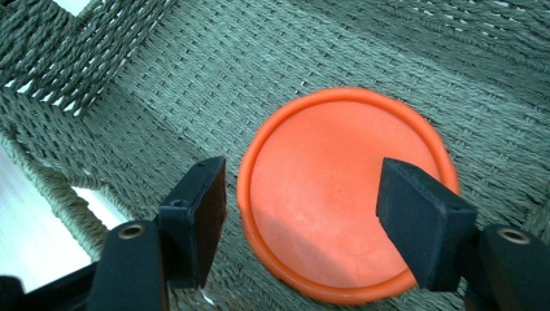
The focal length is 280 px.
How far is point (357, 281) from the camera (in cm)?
18.6
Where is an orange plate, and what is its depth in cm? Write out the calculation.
Position in the image: (322, 145)
Edges: (297, 289), (386, 97)
Size in the image = √((386 - 297)² + (289 - 97)²) = 212 px
Actual size ≈ 14.8 cm
Distance from the camera = focal length · actual size / size in the image = 280 · 14.8 / 212 = 19.5 cm
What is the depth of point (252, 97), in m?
0.259
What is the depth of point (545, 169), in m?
0.184
